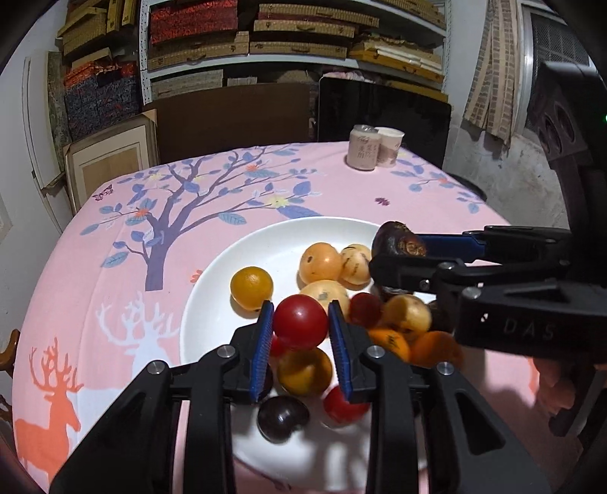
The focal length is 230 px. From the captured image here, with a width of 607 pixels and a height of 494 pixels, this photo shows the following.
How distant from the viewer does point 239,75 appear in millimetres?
961

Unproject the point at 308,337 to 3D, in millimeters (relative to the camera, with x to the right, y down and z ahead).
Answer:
(4, 42, 108)

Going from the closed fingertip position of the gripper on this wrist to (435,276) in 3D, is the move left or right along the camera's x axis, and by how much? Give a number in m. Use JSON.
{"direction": "right", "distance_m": 0.060}

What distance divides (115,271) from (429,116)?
1718mm

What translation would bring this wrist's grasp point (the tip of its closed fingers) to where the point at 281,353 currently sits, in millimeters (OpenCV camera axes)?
(-13, 37, 22)

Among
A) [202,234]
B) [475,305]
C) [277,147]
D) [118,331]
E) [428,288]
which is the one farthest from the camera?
[277,147]

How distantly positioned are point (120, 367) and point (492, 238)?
0.31m

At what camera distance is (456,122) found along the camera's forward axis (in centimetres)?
122.7

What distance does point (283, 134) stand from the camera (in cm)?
116.1

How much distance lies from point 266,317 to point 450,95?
1.95m

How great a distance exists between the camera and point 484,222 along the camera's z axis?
33.9cm

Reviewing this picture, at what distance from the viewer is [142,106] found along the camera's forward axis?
854 mm

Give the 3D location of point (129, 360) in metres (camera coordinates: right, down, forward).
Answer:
(-0.155, 0.099, 0.153)

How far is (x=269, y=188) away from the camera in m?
0.39

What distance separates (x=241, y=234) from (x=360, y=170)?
1.023 ft

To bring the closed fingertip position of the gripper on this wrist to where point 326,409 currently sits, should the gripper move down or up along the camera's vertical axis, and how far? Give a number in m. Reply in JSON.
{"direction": "down", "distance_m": 0.067}

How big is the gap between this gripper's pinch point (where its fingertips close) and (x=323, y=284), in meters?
0.06

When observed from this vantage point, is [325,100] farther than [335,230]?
Yes

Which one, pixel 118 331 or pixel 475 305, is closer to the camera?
pixel 475 305

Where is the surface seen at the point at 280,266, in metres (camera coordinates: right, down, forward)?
(-0.020, 0.016, 0.237)

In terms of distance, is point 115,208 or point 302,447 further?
point 115,208

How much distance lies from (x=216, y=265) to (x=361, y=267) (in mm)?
133

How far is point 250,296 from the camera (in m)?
0.18

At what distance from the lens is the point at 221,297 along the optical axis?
19.6cm

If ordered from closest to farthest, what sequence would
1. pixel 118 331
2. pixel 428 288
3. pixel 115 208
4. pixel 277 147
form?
pixel 428 288 → pixel 118 331 → pixel 115 208 → pixel 277 147

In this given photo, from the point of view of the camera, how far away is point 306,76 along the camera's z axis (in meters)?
1.06

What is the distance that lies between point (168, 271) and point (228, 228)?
3.85 inches
